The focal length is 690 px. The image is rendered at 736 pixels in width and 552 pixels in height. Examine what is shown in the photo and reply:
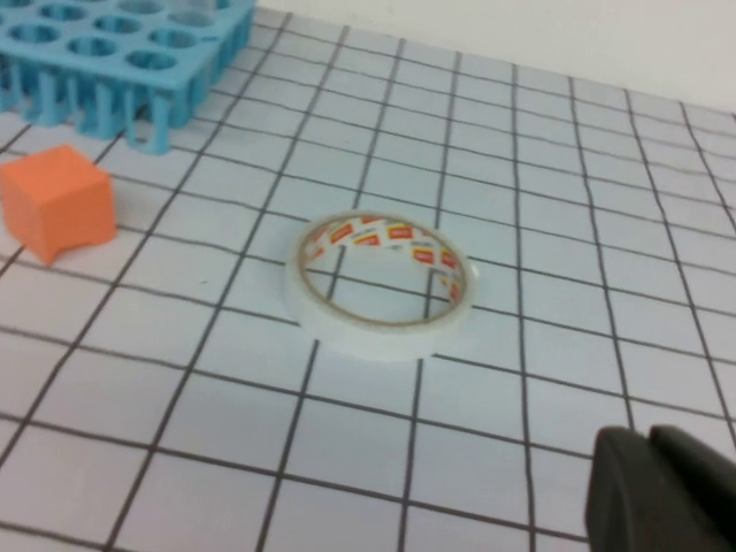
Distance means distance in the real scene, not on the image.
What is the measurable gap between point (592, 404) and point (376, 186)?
175 mm

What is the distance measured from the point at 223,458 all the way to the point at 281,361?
5.3cm

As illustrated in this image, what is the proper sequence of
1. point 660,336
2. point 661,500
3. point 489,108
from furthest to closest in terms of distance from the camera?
point 489,108 → point 660,336 → point 661,500

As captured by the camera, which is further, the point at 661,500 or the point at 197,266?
the point at 197,266

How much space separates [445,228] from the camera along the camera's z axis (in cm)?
39.3

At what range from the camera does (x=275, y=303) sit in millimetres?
325

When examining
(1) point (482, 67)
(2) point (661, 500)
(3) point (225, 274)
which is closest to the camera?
(2) point (661, 500)

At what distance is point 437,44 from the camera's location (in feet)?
1.866

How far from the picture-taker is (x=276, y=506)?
0.250 m

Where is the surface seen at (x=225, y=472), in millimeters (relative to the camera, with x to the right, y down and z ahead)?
(-49, 69, 256)

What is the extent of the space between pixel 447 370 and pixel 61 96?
0.271 meters

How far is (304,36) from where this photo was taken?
537 millimetres

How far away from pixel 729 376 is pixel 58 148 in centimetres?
34.1

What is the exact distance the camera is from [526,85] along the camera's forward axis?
1.791ft

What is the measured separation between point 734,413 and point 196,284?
258mm

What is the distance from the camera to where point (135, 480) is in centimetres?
24.8

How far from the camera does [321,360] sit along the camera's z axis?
304mm

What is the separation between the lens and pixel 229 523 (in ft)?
0.795

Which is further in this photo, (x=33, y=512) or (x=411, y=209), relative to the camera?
(x=411, y=209)

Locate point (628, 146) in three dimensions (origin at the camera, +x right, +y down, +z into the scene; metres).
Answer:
(0.194, -0.099, 0.504)

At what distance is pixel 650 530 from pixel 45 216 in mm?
283

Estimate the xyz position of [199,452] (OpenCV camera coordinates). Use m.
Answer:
(-0.059, 0.063, 0.260)

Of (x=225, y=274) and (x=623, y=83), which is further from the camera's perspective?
(x=623, y=83)
